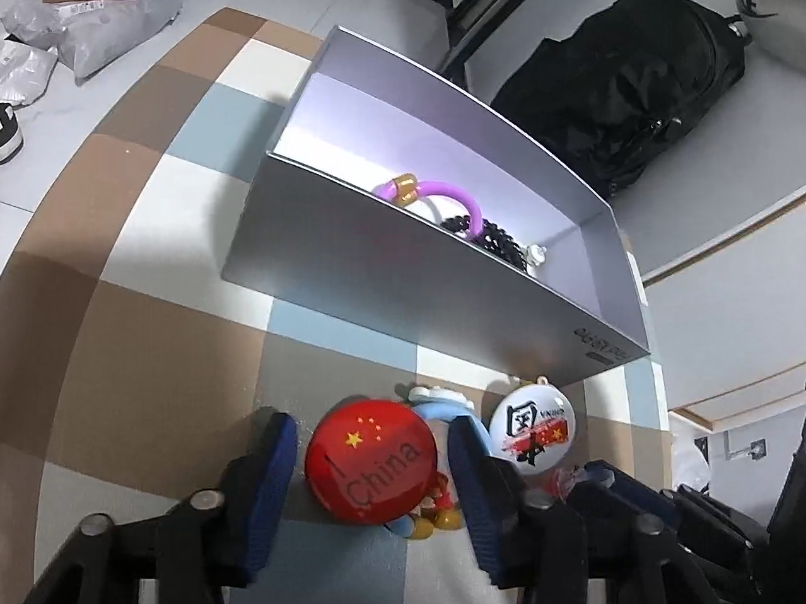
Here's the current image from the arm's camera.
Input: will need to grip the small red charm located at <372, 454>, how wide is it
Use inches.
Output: Looks like 1.6 in.
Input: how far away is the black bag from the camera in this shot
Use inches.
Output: Approximately 13.7 in.
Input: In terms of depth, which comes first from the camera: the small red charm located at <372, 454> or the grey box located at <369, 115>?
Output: Should be the small red charm.
